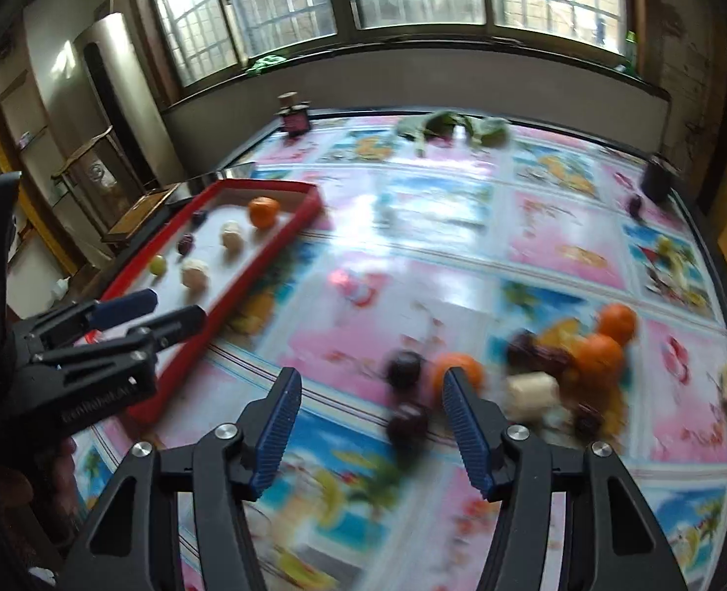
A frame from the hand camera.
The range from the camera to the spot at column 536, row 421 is 6.2in.
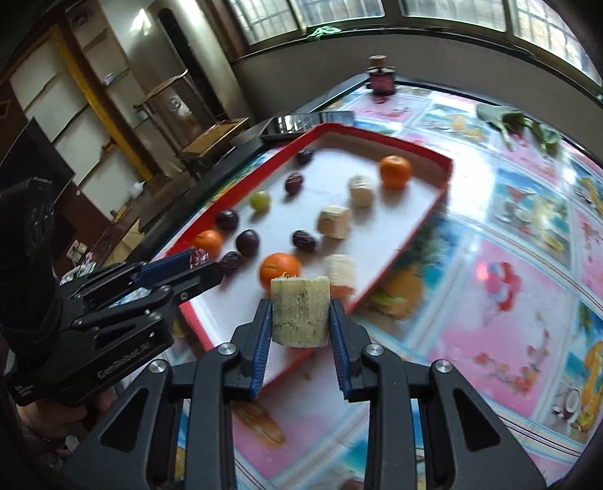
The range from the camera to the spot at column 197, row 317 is 8.2in.
